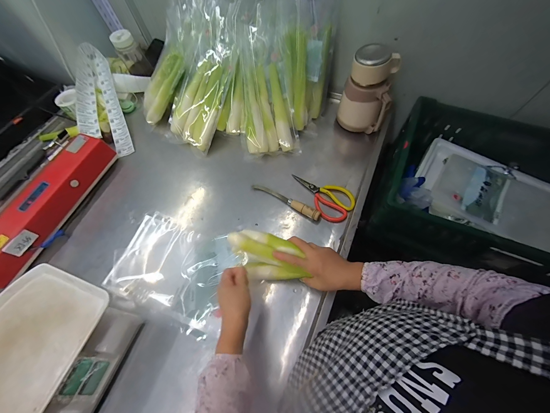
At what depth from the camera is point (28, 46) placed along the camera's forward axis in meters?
0.929

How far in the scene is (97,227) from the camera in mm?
651

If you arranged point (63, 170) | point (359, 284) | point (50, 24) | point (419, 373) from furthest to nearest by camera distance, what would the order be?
point (50, 24) → point (63, 170) → point (359, 284) → point (419, 373)

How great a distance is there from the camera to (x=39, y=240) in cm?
59.6

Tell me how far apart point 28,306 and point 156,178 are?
400mm

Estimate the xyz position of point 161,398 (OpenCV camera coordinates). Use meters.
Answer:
(-0.227, 0.382, 0.466)

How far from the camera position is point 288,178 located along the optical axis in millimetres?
688

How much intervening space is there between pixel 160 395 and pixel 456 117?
1030 mm

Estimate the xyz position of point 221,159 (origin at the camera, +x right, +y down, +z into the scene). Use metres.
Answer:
(-0.166, -0.145, 0.719)

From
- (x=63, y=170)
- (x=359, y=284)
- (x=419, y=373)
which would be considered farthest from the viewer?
(x=63, y=170)

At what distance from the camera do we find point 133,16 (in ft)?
3.086

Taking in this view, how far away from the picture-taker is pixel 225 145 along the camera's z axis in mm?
734

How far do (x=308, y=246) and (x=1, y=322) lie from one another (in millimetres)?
596

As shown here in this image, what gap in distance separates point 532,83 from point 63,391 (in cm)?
117.3

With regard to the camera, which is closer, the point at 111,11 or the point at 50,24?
the point at 50,24

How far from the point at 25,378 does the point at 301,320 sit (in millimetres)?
491

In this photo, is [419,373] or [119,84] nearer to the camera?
[419,373]

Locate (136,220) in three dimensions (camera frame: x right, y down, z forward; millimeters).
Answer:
(-387, 38, 652)

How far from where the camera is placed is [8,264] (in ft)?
1.802

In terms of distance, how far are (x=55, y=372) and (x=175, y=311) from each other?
7.92 inches

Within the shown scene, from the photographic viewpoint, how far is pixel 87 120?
76.4 cm

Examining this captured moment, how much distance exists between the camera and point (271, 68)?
0.683 meters

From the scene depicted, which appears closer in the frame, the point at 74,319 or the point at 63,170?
the point at 74,319
